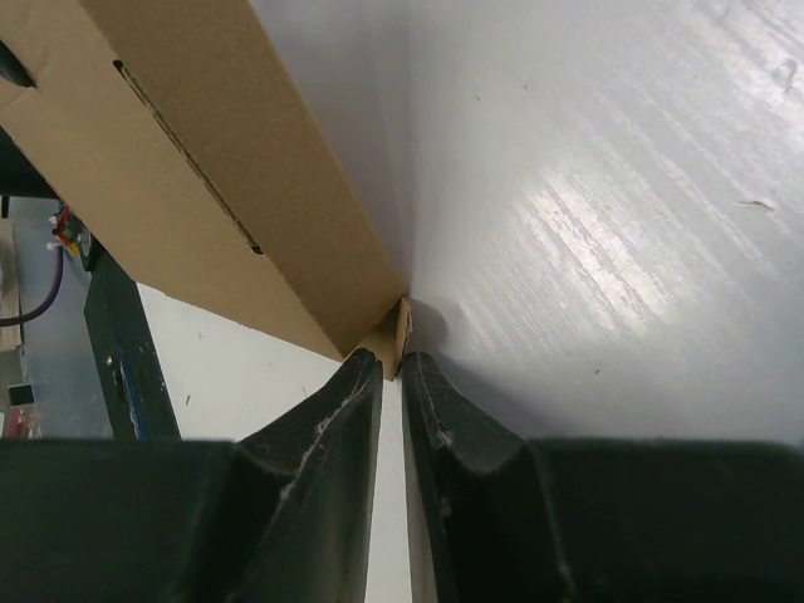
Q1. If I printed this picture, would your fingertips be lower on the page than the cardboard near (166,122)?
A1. yes

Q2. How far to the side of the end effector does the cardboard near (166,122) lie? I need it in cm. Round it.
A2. 5 left

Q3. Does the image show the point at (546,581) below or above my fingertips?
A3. below

